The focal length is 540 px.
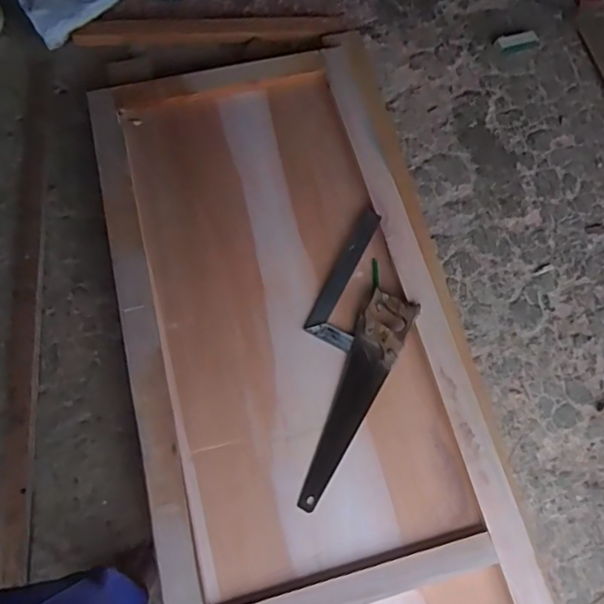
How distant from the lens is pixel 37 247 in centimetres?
139.5

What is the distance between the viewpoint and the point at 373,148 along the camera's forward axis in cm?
145.2

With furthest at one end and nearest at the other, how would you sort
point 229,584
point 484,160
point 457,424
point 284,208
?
point 484,160, point 284,208, point 457,424, point 229,584

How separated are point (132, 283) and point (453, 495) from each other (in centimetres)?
88.2

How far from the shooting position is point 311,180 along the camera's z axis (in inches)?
55.85

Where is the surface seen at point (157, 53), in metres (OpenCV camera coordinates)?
(-0.434, -0.749, 1.614)

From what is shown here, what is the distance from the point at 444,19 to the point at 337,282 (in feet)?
3.38

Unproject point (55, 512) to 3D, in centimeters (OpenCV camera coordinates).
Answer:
(-53.3, 45.6, 119.2)

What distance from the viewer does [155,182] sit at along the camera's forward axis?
143.0cm

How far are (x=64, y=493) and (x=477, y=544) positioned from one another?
886mm

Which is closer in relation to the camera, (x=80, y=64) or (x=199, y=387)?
(x=199, y=387)

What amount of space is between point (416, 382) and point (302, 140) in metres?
0.70

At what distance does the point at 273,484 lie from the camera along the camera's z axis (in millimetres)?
1174

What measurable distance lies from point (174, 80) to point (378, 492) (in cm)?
118.4

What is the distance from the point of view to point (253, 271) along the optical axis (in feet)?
4.40

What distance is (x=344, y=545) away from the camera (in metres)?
1.12

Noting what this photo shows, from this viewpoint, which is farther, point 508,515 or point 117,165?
point 117,165

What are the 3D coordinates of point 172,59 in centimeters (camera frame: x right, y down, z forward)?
(-39.0, -73.3, 161.8)

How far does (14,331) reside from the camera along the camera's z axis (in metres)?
1.34

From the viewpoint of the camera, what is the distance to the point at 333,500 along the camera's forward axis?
1.16m

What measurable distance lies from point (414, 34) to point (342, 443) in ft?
4.28

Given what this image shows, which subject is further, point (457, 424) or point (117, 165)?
point (117, 165)

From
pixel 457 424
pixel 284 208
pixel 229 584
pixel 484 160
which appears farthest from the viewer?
pixel 484 160
